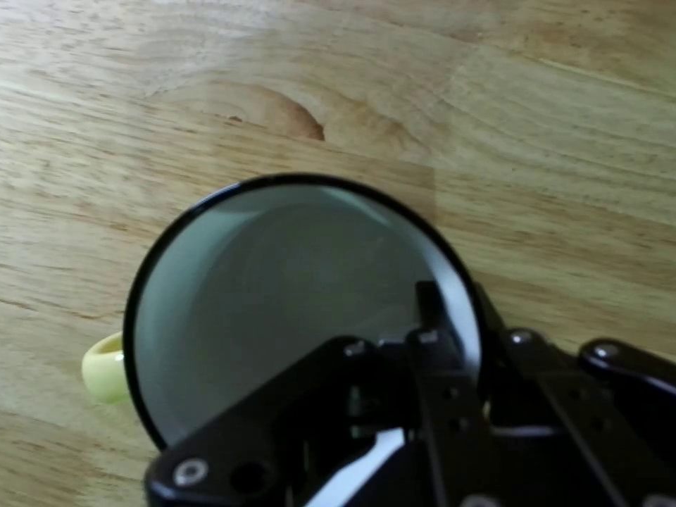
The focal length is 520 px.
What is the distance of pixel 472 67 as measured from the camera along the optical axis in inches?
7.98

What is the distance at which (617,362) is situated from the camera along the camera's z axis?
0.114 metres

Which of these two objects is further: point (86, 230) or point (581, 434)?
point (86, 230)

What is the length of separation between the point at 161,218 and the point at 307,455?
151 millimetres

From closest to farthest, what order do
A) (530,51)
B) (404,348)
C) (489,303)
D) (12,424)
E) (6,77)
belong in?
(404,348)
(489,303)
(530,51)
(6,77)
(12,424)

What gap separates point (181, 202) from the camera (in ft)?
0.732

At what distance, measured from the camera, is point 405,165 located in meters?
0.211

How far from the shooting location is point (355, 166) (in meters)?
0.213

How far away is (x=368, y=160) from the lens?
0.212 metres

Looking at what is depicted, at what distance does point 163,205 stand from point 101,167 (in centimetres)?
3.1

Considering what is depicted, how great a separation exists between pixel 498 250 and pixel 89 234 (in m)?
0.176

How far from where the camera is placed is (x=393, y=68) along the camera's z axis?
0.206m

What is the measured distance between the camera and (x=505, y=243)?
21.0cm

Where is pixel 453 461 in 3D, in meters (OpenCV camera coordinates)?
(0.018, 0.031, 0.077)

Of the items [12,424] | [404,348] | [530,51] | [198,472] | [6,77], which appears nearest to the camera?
[198,472]

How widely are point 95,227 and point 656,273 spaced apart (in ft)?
0.776

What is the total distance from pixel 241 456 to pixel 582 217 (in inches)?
6.75

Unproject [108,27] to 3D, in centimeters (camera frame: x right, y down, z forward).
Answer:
(-9.4, -9.3, 21.7)

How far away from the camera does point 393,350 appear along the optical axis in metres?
0.130

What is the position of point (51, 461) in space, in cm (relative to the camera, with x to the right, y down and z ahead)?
(-13.4, 9.8, 24.7)

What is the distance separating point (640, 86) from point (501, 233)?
77 mm

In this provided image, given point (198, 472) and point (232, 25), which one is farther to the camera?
point (232, 25)

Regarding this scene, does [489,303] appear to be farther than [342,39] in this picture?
No
